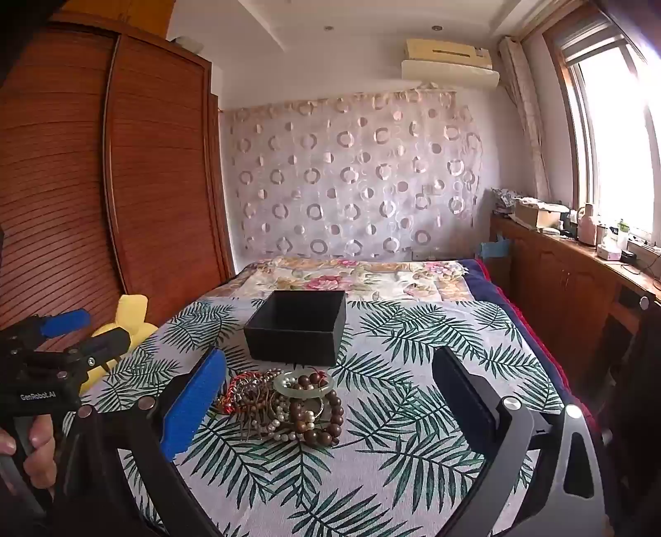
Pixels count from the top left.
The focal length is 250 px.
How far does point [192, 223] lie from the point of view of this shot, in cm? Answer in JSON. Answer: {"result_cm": 118.1}
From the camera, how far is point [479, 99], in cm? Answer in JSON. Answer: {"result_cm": 153.7}
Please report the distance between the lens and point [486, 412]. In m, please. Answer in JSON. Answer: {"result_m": 0.061}
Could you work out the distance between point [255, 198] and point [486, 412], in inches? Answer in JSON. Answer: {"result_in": 95.8}
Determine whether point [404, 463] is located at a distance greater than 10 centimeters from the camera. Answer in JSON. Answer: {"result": true}
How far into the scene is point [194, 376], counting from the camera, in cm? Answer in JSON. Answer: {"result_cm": 8.5}
